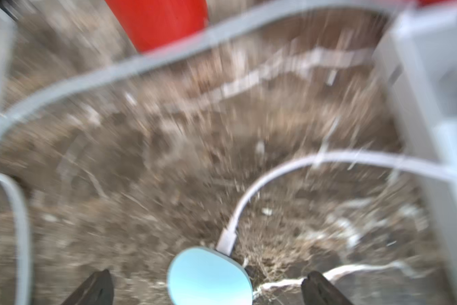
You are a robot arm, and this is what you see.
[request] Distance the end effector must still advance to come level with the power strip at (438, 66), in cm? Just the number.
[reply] 9.7
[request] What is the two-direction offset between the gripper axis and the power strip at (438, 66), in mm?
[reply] 154 to the right, then 69 up
